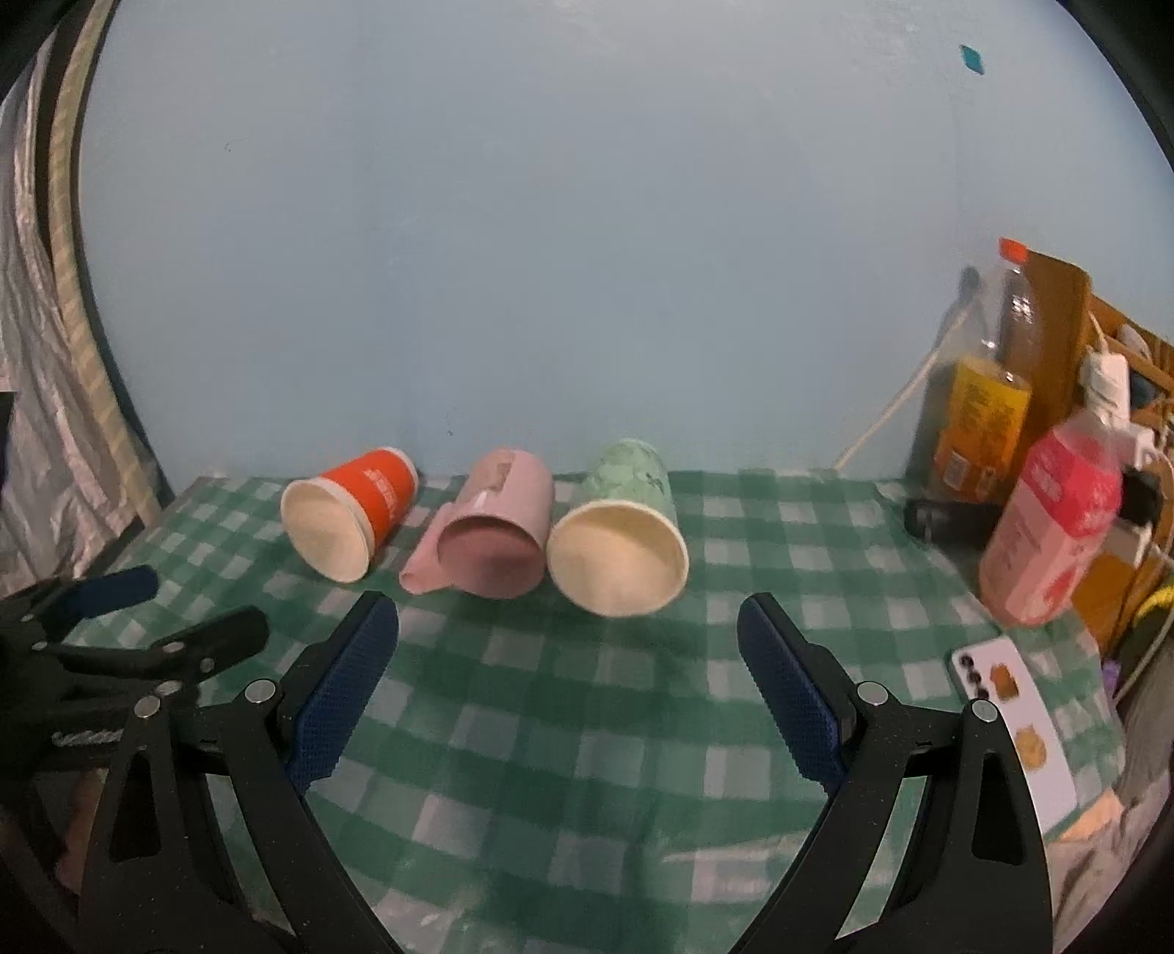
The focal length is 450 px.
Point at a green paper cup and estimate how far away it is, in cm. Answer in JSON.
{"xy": [617, 555], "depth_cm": 30.8}
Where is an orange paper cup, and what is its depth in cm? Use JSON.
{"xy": [348, 492], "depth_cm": 29.9}
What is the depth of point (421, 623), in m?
0.286
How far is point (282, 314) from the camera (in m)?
0.367
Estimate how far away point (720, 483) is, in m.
0.402
